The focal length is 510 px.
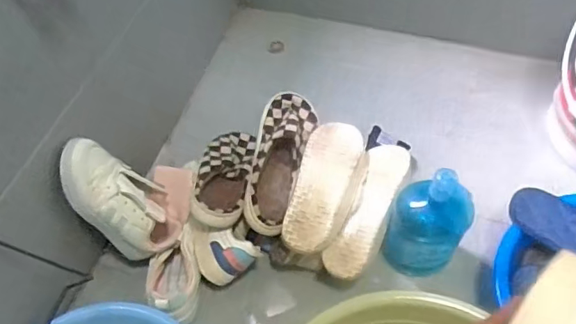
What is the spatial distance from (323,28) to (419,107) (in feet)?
1.04

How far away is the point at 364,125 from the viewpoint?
3.358ft

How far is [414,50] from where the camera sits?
3.910 ft

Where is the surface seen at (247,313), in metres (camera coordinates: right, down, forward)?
(-0.072, 0.266, 0.893)

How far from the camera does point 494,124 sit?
1036 millimetres

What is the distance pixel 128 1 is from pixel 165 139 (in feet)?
0.95

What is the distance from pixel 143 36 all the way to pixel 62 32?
0.692 feet

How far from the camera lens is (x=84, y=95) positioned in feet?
2.48

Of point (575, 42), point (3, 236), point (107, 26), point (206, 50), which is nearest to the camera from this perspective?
point (3, 236)

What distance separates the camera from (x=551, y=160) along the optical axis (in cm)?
99.0

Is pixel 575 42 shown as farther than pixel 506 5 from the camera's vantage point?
No

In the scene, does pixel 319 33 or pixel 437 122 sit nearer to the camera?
pixel 437 122

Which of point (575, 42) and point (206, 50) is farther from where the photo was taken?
point (206, 50)

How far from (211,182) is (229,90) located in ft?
1.00

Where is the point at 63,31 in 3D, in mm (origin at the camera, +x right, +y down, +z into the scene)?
(-306, -178, 685)

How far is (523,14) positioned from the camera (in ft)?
3.79

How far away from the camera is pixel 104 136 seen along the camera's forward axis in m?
0.83

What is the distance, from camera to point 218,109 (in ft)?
3.56

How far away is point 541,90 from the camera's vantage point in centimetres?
108.0

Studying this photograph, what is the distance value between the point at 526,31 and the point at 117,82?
90.6 cm

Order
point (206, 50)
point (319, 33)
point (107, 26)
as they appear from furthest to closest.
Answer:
point (319, 33) → point (206, 50) → point (107, 26)

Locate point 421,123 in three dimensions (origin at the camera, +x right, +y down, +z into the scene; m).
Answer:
(0.267, -0.077, 1.022)

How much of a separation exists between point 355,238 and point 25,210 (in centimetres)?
48.2
